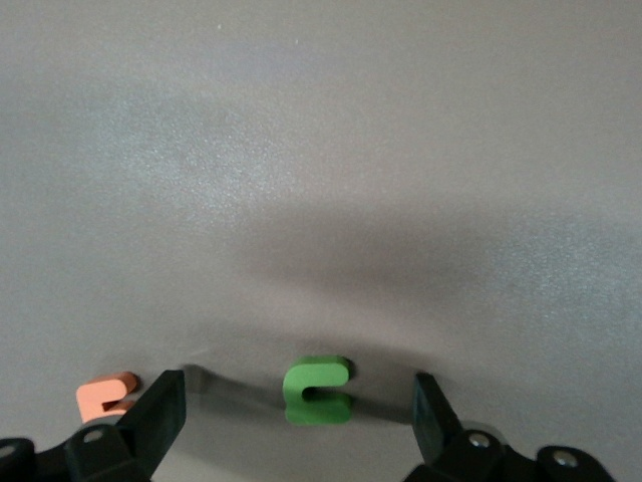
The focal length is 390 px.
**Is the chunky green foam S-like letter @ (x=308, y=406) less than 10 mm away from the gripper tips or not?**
No

